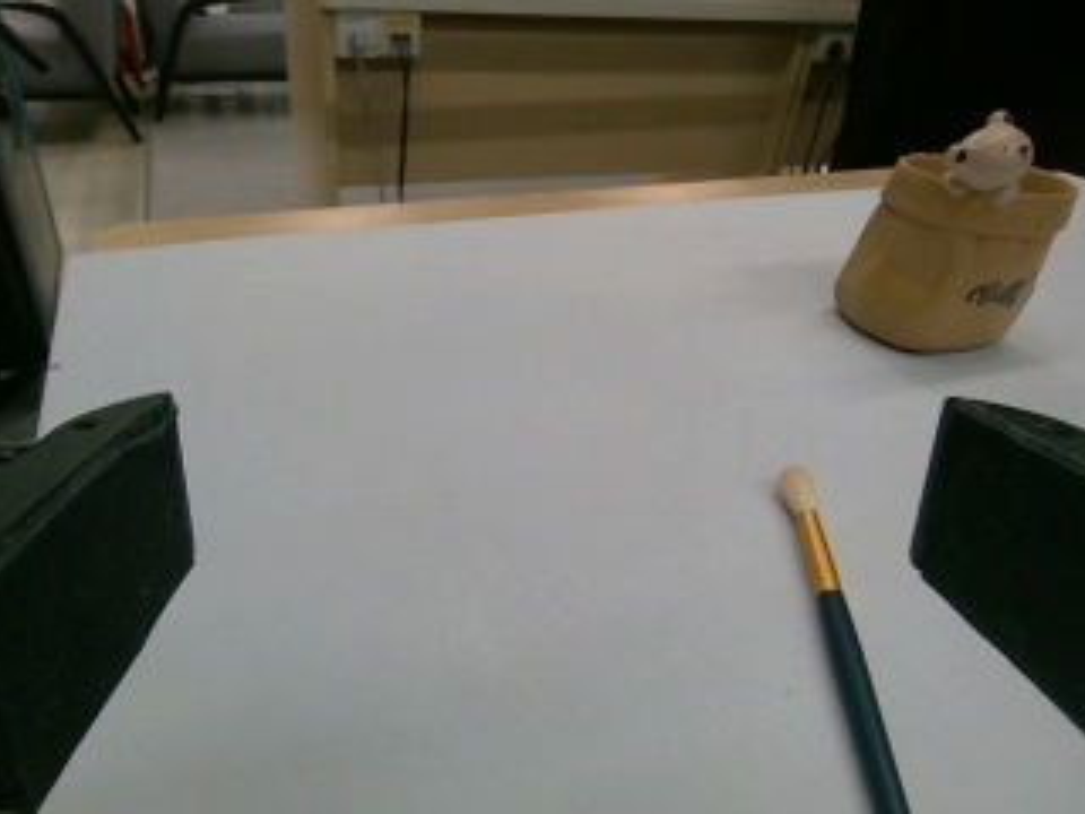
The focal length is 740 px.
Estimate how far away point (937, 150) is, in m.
1.41
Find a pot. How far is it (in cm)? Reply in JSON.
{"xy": [954, 256], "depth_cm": 32.1}
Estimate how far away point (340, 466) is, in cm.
25.4
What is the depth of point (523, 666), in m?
0.19
